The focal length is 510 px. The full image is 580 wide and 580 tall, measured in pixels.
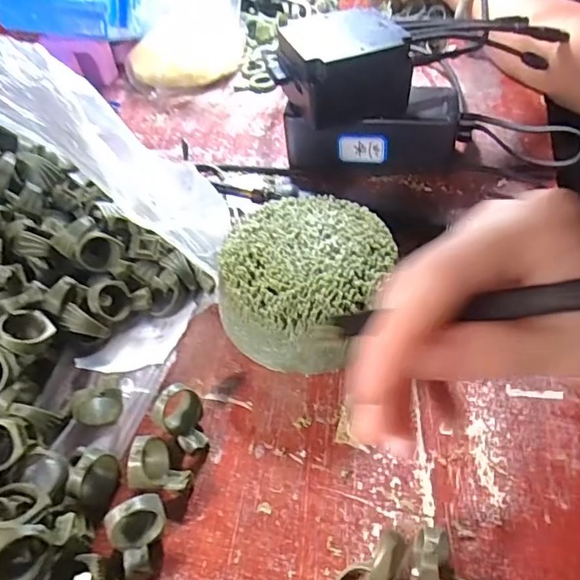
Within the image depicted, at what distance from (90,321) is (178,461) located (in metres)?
0.095

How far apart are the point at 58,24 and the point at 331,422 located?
0.451 meters

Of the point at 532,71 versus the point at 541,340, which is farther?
the point at 532,71

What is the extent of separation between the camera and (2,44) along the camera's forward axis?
24.3cm

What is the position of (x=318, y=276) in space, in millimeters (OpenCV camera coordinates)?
(15, -7, 274)

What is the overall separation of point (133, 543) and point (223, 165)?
0.291 metres

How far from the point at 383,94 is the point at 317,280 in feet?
0.547

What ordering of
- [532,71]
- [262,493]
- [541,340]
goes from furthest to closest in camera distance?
1. [532,71]
2. [262,493]
3. [541,340]

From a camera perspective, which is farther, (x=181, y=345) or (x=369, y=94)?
(x=369, y=94)

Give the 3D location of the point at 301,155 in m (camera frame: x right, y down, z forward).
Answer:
(0.010, -0.107, 0.402)

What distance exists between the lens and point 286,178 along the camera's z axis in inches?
16.13

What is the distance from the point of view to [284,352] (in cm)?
27.8

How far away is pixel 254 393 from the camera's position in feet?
0.930

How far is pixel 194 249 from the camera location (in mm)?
300

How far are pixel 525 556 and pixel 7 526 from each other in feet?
0.711

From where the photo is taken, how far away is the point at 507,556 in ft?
0.712

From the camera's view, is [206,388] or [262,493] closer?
[262,493]

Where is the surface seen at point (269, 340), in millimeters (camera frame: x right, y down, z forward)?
(-11, 27, 276)

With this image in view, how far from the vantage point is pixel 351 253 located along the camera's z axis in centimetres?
28.2

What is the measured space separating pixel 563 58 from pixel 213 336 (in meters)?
0.375

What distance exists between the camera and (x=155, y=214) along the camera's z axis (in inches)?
10.98

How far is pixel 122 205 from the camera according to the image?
0.884 ft

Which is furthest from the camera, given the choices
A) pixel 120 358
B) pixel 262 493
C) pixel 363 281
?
pixel 120 358
